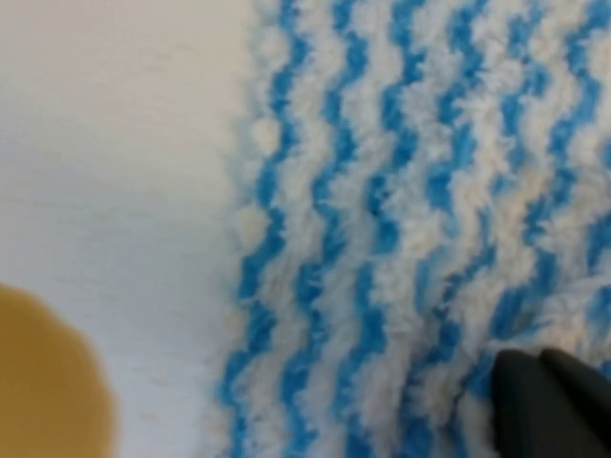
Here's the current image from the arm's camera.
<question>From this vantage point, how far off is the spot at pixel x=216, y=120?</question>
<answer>14.0 centimeters.</answer>
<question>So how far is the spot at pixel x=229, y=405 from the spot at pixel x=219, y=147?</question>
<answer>6.0 centimeters.</answer>
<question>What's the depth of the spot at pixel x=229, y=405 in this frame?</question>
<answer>12.8 centimeters.</answer>
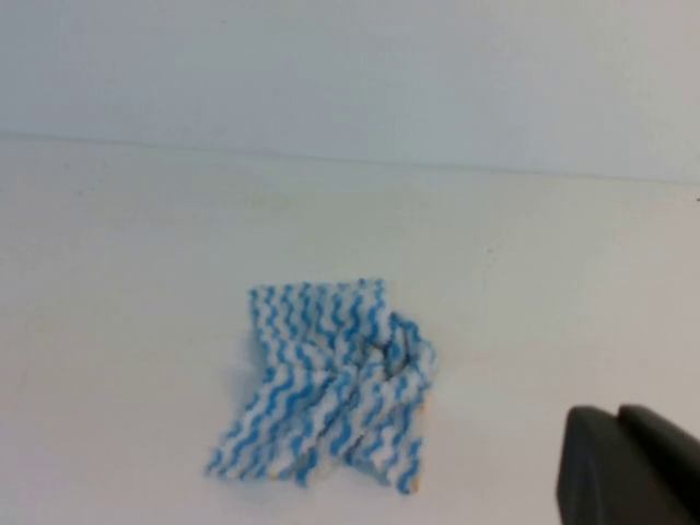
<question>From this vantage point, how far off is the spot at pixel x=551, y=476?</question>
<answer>40.3 centimeters.</answer>
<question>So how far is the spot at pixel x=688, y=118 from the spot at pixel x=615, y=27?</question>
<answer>11.0 centimeters.</answer>
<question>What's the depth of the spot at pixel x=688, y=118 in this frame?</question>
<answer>56.7 centimeters.</answer>
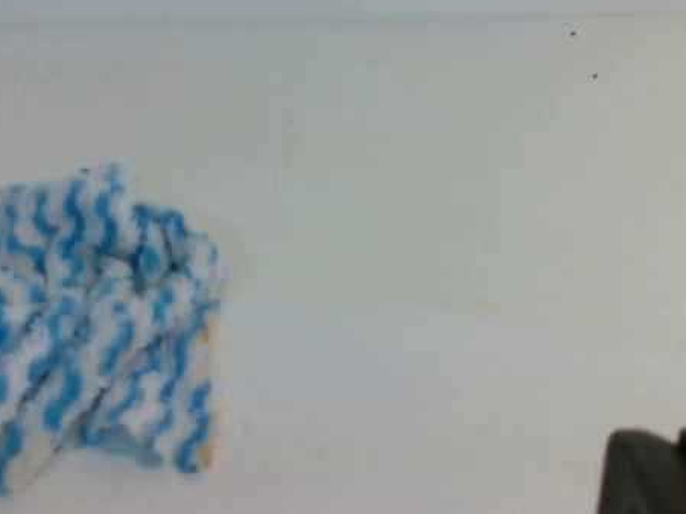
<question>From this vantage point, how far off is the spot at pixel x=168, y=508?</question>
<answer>29.8 centimeters.</answer>
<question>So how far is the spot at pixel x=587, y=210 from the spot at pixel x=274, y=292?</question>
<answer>16.1 centimeters.</answer>
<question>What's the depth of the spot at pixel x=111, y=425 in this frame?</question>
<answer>31.9 centimeters.</answer>
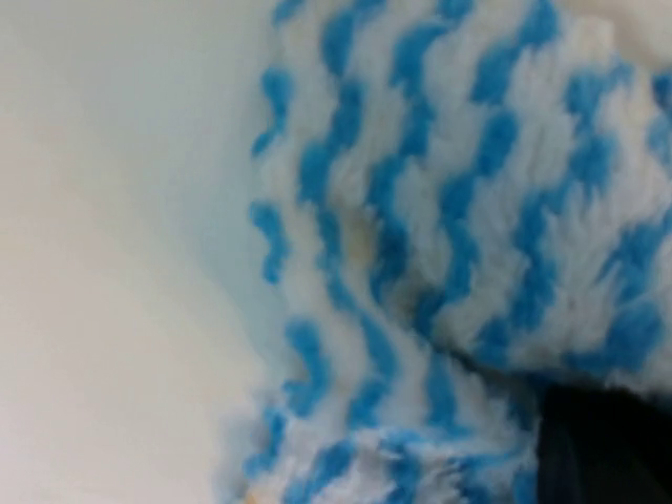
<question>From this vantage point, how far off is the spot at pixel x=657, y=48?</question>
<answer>11.3 centimeters.</answer>
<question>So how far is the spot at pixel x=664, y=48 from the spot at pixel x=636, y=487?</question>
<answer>7.7 centimeters.</answer>
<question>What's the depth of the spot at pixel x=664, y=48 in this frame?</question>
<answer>11.3 centimeters.</answer>
